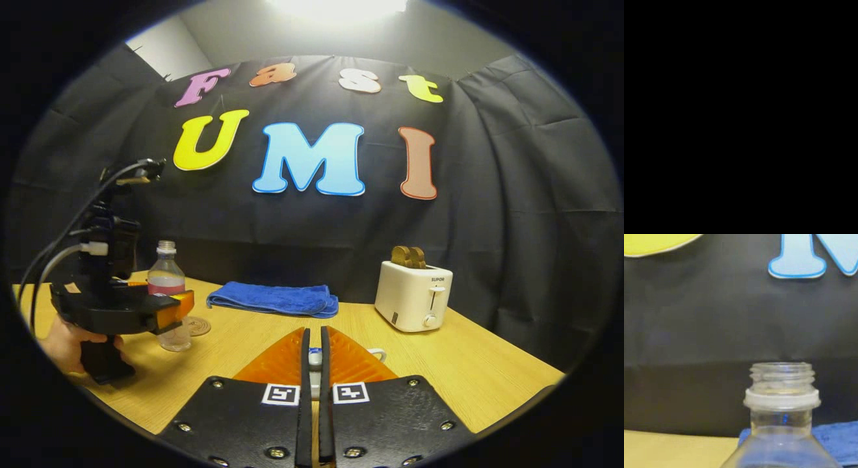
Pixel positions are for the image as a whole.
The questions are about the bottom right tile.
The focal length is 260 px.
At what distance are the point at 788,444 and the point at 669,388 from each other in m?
0.543

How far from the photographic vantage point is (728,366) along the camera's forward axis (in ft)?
1.887

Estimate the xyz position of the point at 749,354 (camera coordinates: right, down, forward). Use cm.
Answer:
(1.7, 0.8, 56.6)

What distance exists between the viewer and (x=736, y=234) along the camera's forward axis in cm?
57.6

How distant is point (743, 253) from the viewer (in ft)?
1.874

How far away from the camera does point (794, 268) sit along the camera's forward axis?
53.8 cm

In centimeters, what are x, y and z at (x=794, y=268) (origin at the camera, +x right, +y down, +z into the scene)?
(11.2, -21.2, 53.8)

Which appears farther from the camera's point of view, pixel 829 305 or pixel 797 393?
pixel 829 305

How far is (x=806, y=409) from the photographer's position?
103 millimetres

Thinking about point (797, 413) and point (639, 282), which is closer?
point (797, 413)

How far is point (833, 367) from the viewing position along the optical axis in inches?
20.89

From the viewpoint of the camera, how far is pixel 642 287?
614 mm

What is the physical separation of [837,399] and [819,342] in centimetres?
14.8

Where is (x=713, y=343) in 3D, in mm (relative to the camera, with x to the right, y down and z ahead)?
(-62, -19, 580)

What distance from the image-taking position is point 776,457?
0.315ft

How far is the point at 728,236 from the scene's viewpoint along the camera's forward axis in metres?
0.579

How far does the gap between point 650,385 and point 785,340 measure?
35.2cm

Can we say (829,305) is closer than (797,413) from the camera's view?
No

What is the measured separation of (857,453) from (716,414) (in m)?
0.330

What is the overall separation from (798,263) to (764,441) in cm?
52.2

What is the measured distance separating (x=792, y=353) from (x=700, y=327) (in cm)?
21.8
